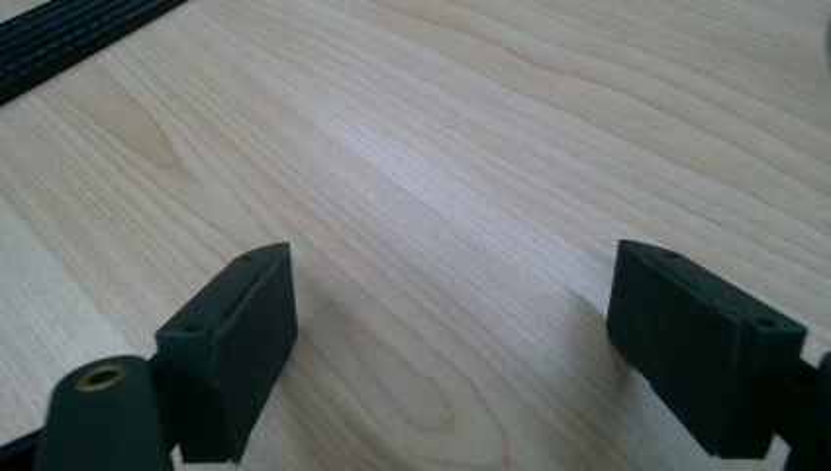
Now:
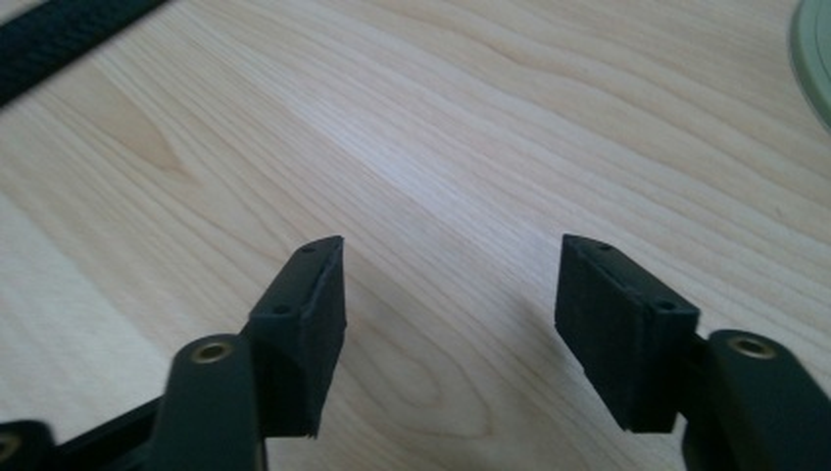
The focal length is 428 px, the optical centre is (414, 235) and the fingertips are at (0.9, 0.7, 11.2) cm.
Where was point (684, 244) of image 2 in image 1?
[723, 256]
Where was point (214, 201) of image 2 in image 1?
[213, 200]
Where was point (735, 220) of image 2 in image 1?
[780, 233]
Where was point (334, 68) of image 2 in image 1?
[346, 69]
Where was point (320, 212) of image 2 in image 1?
[325, 215]
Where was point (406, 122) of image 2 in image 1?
[419, 124]
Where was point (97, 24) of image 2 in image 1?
[108, 24]
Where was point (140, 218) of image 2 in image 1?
[134, 217]
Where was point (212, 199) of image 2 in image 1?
[211, 198]
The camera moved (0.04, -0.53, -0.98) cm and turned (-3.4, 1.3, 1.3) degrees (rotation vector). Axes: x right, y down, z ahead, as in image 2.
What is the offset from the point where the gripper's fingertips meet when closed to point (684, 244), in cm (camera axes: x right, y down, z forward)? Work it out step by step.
Same point in image 1: (723, 256)
Lens distortion: small
With the camera's turn undone = (723, 256) rotated by (3.4, -1.3, -1.3) degrees = (708, 224)
Shift in x = 708 - 684 = 24 px
Pixels from centre = 708 - 414 = 294 px
Depth = (focal length * move right - pixels from centre * move ahead) / shift = (428 * 0.04 - 294 * (-0.98)) / 24 = (17.12 - (-288.12)) / 24 = 305.24 / 24 = 12.7 cm
Right of the camera = (x - centre x) * depth / focal length = (684 - 414) * 12.7 / 428 = 8.0 cm
Down from the camera = (y - centre y) * depth / focal length = (244 - 235) * 12.7 / 428 = 0.3 cm
Offset = (right, down, depth) - fingertips = (8.0, 0.3, 12.7) - (0.9, 0.7, 11.2) = (7.1, -0.4, 1.5) cm
Between the fingers? no
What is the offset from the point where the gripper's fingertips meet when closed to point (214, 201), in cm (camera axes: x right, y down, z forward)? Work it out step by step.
Same point in image 1: (213, 200)
Lens distortion: small
With the camera's turn undone = (213, 200) rotated by (3.4, -1.3, -1.3) degrees = (199, 179)
Shift in y = 179 - 201 = -22 px
Pixels from centre = 179 - 235 = -56 px
Depth = (focal length * move down - pixels from centre * move ahead) / shift = (428 * (-0.53) - (-56) * (-0.98)) / (-22) = (-226.84 - 54.88) / (-22) = -281.72 / (-22) = 12.8 cm
Right of the camera = (x - centre x) * depth / focal length = (214 - 414) * 12.8 / 428 = -6.0 cm
Down from the camera = (y - centre y) * depth / focal length = (201 - 235) * 12.8 / 428 = -1.0 cm
Offset = (right, down, depth) - fingertips = (-6.0, -1.0, 12.8) - (0.9, 0.7, 11.2) = (-6.9, -1.7, 1.6) cm
Between the fingers? no
